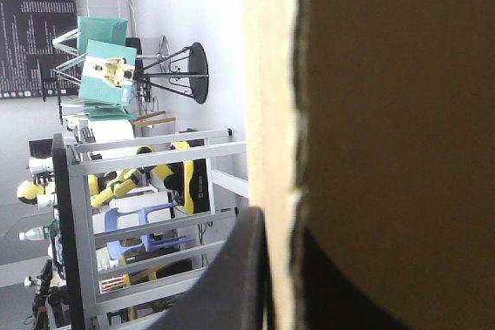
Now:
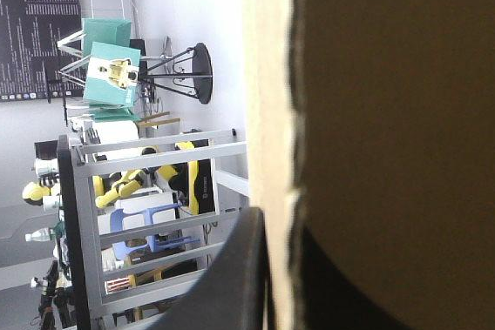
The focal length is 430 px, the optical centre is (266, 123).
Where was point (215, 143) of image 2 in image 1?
[211, 142]
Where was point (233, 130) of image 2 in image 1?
[229, 129]
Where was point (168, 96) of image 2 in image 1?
[164, 95]
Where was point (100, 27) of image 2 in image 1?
[96, 25]
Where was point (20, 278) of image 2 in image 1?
[13, 277]
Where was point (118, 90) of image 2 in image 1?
[113, 89]
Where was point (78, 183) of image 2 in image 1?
[73, 182]
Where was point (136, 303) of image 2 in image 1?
[130, 302]
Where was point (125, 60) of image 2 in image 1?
[120, 59]
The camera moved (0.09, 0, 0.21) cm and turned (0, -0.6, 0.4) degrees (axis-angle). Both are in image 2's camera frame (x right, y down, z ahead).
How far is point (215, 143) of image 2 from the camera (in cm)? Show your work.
Match in image 1: (211, 142)
Lens distortion: small
Without the rotation = (211, 142) rotated by (0, 0.6, -0.4) degrees = (216, 142)
Shift in x = 216 − 215 = 1 px, too small to triangulate
Estimated depth ≈ 339.6 cm
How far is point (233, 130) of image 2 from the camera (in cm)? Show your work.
Match in image 1: (229, 129)
Lens distortion: small
Without the rotation = (229, 129) rotated by (0, 0.6, -0.4) degrees = (234, 129)
Shift in x = 234 − 233 = 1 px, too small to triangulate
Estimated depth ≈ 332.3 cm
